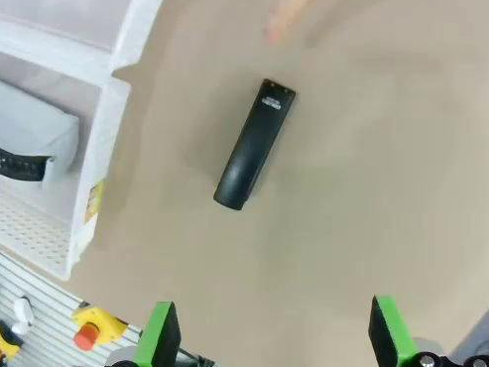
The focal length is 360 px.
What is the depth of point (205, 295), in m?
0.409
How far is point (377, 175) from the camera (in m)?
0.344
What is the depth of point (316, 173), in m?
0.347
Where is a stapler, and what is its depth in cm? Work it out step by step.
Position in the image: (254, 145)
Endpoints: (227, 207), (280, 85)
Span in pixels = sqrt((280 - 227)**2 + (207 - 85)**2) = 133 px
True span ~ 11.6 cm
Distance = focal length * true span / span in pixels = 360 * 11.6 / 133 = 31.4 cm
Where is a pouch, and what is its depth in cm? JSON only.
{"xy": [11, 128], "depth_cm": 31.2}
